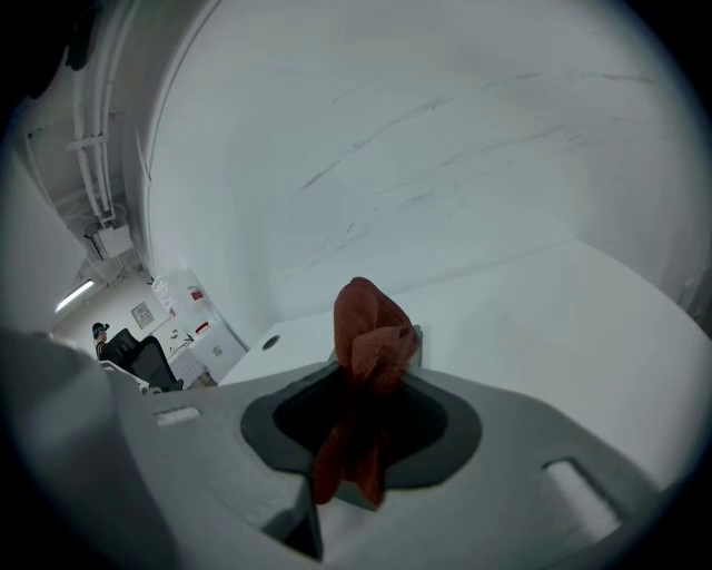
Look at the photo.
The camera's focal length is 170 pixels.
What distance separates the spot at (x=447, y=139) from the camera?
0.217 m
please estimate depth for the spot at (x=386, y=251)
0.352 m
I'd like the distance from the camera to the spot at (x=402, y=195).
0.291 m
